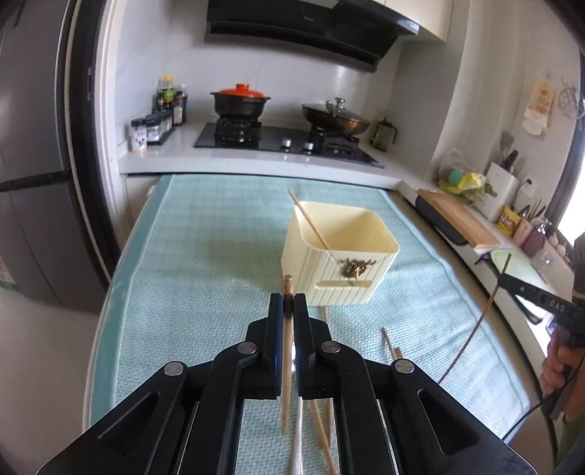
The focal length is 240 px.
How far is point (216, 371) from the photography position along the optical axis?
0.061m

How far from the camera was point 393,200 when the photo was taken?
0.817 metres

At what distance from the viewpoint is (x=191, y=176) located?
2.158 feet

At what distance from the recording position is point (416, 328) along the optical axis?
377 millimetres

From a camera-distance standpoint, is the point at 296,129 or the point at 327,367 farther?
the point at 296,129

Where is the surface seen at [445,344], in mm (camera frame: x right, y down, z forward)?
(294, 203, 352)

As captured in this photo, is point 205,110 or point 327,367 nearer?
point 327,367

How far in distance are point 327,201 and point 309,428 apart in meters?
0.584

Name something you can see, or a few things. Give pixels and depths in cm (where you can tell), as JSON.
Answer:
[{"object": "wooden chopstick", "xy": [286, 366]}, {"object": "cream utensil holder", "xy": [339, 264], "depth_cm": 32.8}, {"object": "teal mat", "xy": [211, 262], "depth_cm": 41.4}, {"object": "wok", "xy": [336, 118], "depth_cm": 83.5}, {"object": "fridge", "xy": [22, 159]}, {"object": "red-lidded pot", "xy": [240, 103], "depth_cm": 77.8}]

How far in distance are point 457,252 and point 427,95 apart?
81.6 centimetres

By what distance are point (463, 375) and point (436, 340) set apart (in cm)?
9.7

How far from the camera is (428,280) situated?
495 mm

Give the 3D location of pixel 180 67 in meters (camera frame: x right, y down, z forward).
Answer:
(-0.541, -0.838, 0.848)

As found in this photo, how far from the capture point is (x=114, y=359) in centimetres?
22.6

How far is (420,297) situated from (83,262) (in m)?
1.146

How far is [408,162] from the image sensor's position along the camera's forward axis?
42.82 inches

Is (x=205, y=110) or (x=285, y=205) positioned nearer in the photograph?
(x=285, y=205)

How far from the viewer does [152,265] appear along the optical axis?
0.374 metres
